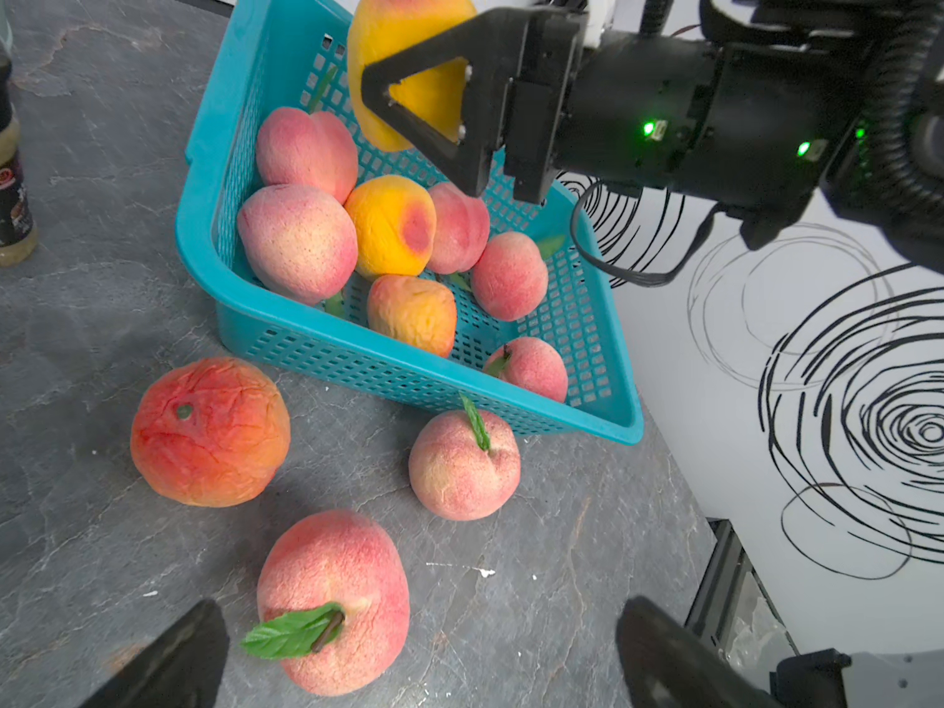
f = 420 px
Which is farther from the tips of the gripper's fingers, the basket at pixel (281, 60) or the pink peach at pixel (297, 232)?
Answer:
the basket
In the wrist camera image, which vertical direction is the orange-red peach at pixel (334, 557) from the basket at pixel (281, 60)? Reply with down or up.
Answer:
down
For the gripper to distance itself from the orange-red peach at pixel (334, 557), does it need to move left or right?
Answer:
right
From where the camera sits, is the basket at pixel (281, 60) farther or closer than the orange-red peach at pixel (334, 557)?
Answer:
farther
